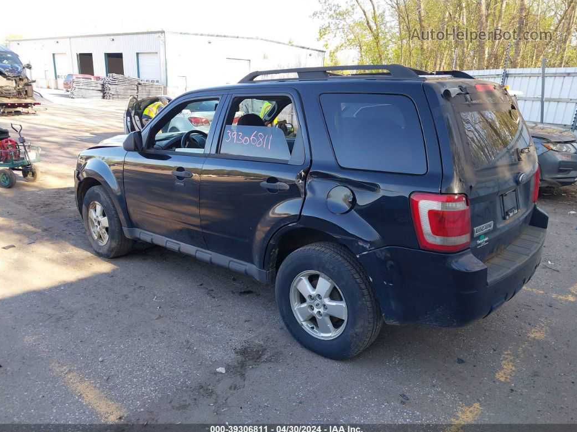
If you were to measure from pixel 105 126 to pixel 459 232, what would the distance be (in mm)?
17736

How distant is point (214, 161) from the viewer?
12.7 feet

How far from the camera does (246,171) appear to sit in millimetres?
3603

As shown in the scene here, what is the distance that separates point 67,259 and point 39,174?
4843 mm

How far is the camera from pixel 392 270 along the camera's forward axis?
285cm

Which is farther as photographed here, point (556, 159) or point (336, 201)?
point (556, 159)

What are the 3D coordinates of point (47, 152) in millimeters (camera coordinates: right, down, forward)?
(-6191, -1641, 11641)

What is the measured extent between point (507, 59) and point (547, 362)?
11.4 meters

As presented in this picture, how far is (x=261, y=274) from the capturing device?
12.0ft

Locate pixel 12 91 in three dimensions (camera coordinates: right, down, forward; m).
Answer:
(-11.83, -5.34, 19.41)

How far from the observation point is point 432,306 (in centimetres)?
281

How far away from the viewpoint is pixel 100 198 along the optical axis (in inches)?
196

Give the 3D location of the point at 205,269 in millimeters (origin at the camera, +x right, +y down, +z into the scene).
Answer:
(-898, 586, 4912)

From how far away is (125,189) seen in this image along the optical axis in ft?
15.5

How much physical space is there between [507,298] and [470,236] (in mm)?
647

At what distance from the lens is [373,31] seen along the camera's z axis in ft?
67.1

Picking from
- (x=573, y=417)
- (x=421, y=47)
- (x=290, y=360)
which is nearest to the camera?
(x=573, y=417)

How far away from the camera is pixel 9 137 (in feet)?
28.0

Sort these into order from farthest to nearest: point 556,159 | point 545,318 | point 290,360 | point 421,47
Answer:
1. point 421,47
2. point 556,159
3. point 545,318
4. point 290,360

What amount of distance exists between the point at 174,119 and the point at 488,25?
56.6 feet

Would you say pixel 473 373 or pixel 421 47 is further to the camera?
pixel 421 47

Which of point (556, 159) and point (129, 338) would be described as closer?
point (129, 338)

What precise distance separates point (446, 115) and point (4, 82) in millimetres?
21580
